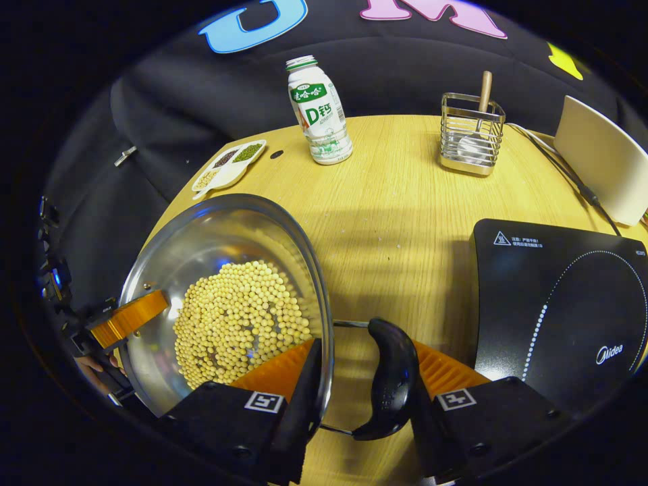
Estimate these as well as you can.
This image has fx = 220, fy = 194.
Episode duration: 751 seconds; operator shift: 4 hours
Would you say the point at (361, 258) lies more than 80 millimeters from where the camera is? Reply YES or NO.
Answer:
YES
Camera distance of the point at (408, 204)? No need to be exact.
Answer:
220 millimeters
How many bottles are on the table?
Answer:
There is one bottle on the table.
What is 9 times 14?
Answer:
It's 126.
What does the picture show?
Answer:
A gripper holds a black handle beside a metal bowl of round yellow beans on a wooden table, with a white bottle, a wire basket and a black Midea cooktop nearby.
Work out how far the point at (360, 185) is from the camera's viewpoint. No need to be exact.
Answer:
260 millimeters
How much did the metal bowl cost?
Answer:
Can't tell from the photo.
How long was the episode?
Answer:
751 seconds
The point at (360, 400) or the wooden table at (383, 223), farther from camera?
Answer:
the wooden table at (383, 223)
